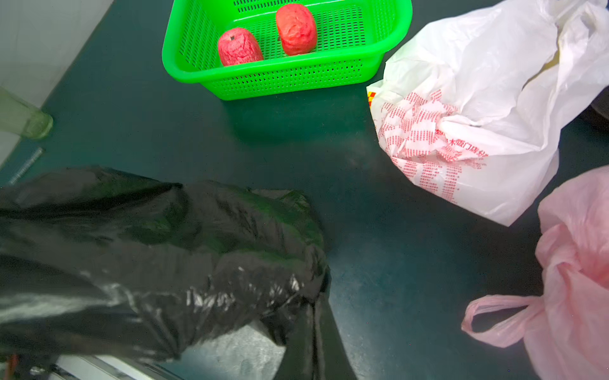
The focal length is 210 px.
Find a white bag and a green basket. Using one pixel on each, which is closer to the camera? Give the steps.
White bag: at (470, 122), depth: about 25.3 cm
Green basket: at (362, 28), depth: about 42.2 cm
Comparison: 25.3 < 42.2
Answer: white bag
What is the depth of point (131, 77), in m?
0.489
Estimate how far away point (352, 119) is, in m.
0.369
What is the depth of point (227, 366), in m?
0.286
